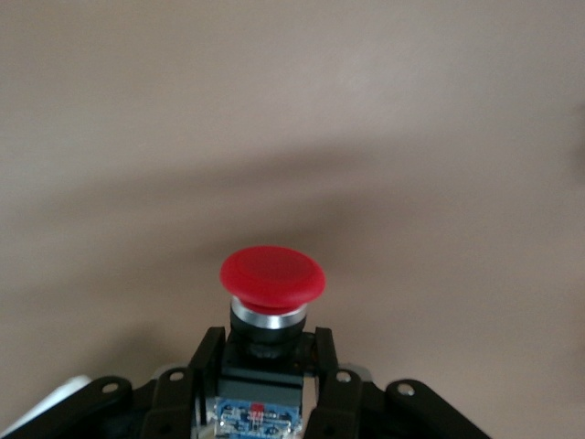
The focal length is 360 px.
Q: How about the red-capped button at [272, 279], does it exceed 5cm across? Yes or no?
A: no
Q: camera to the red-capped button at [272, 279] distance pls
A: 12.8cm
